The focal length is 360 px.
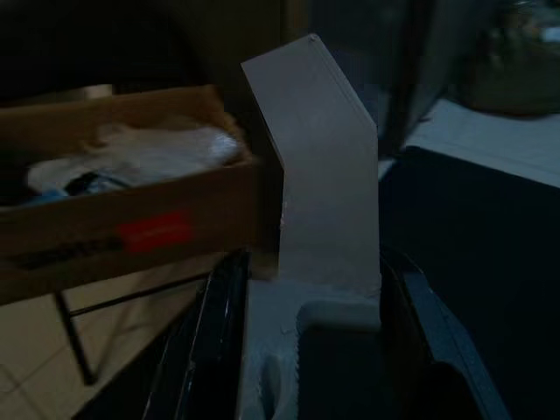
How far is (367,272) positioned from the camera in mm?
80

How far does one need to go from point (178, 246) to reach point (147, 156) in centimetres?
14.9

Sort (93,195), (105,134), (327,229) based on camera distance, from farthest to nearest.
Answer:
(105,134) > (93,195) > (327,229)

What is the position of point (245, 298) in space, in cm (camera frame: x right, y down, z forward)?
(-0.7, 2.0, 7.6)

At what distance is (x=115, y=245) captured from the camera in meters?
0.518

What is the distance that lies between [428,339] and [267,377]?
30mm

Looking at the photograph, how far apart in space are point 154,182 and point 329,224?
0.429m

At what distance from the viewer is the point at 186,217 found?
529 millimetres

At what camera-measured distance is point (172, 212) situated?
0.515 m

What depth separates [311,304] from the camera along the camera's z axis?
7.4cm

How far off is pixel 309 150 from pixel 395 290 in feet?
0.148

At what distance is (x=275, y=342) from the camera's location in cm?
6.6

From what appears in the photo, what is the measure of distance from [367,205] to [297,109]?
0.041 metres

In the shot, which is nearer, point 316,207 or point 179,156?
point 316,207

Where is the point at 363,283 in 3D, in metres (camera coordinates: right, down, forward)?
(0.019, 0.018, 0.080)

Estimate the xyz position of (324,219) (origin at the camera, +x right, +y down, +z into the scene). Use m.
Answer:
(0.011, 0.004, 0.089)

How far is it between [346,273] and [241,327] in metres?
0.026

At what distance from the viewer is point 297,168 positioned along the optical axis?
10.0 centimetres

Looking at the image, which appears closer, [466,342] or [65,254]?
[466,342]

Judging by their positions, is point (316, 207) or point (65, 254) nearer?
point (316, 207)

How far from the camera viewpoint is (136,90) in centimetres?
81.3

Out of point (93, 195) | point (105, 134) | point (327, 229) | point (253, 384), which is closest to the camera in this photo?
point (253, 384)

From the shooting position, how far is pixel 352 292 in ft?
0.260
